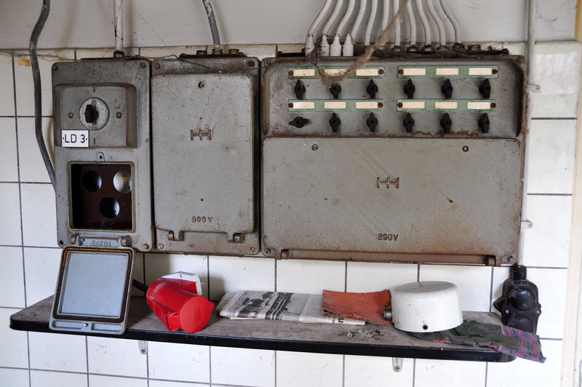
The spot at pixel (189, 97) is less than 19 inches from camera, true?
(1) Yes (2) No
2
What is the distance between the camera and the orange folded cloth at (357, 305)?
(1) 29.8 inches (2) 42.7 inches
2
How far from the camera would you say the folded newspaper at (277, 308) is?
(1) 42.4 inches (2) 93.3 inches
1
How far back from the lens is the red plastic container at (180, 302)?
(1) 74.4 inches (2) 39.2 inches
2
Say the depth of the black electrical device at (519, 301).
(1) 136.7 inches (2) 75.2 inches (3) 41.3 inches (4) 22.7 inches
3
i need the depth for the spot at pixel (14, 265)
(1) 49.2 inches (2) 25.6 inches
1
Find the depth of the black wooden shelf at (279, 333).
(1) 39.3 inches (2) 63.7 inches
1
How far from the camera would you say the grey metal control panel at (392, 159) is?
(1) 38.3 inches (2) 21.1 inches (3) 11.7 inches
1
